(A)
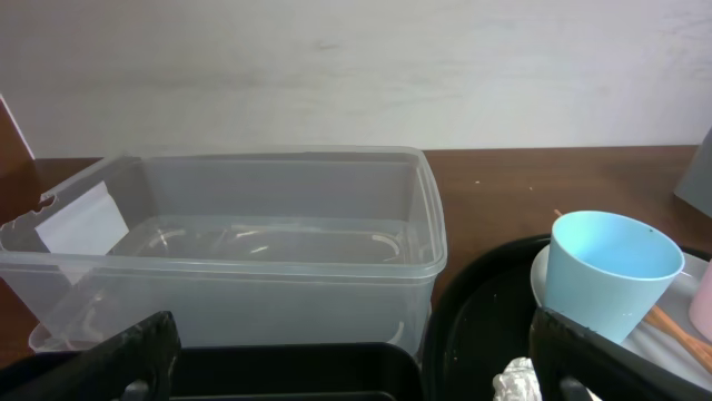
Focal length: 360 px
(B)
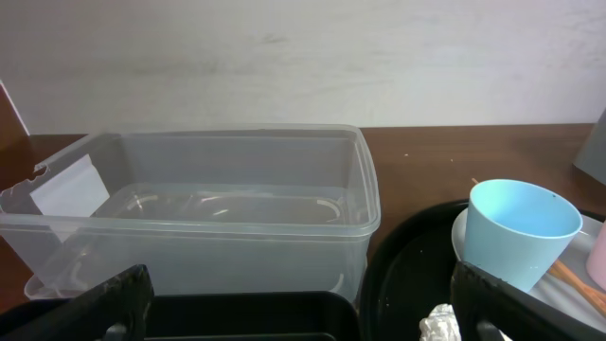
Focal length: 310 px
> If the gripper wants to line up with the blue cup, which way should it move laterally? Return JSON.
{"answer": "right"}
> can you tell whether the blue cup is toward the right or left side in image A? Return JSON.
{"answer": "right"}
